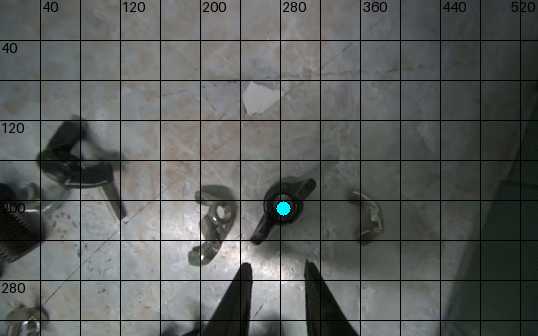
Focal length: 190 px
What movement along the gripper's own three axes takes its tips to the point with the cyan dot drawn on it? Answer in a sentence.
I'd say 0.6 cm to the right, 2.3 cm up and 2.0 cm forward.
